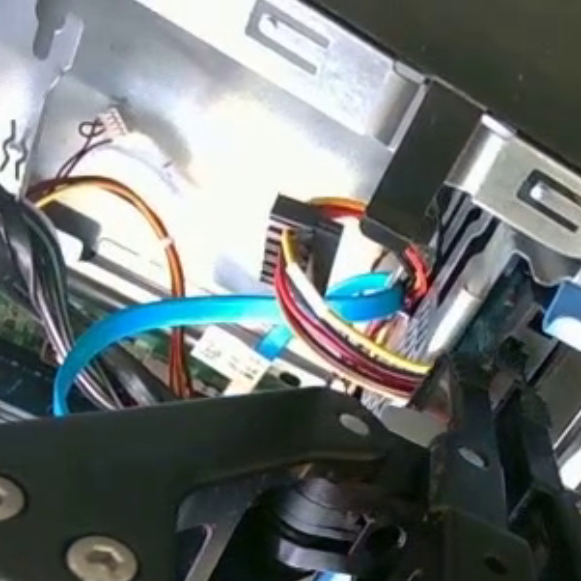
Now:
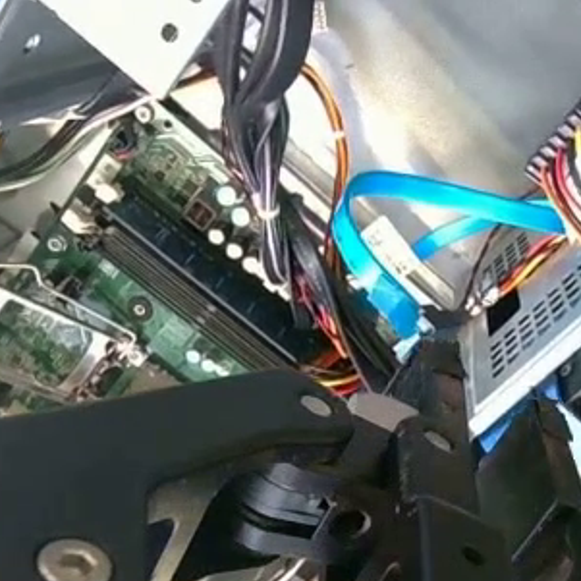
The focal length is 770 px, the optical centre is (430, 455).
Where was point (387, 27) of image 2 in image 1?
[191, 115]
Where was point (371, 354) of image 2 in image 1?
hidden
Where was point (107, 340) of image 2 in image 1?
hidden
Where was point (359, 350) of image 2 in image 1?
hidden
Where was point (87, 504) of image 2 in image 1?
on the gripper
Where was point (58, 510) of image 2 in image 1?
on the gripper
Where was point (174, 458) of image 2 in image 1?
on the gripper
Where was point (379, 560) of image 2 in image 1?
on the gripper
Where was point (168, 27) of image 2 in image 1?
out of view
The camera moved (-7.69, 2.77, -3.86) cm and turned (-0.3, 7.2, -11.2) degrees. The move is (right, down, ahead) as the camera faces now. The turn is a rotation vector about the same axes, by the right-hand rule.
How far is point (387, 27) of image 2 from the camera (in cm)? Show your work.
Match in image 1: (191, 115)
Lens distortion: small
Without the rotation = (191, 115) rotated by (0.3, -7.2, 11.2) degrees = (156, 44)
Disparity in x = 156 - 387 = -231 px
Pixels from centre = 156 - 430 = -274 px
Depth = (focal length * move right - pixels from centre * move ahead) / disparity = (770 * (-7.69) - (-274) * (-3.86)) / (-231) = (-5921.3 - 1057.64) / (-231) = -6978.94 / (-231) = 30.2 cm
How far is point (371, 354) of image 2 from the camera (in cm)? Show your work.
Match in image 1: hidden, so can't triangulate
Depth by eye ≈ 28.5 cm
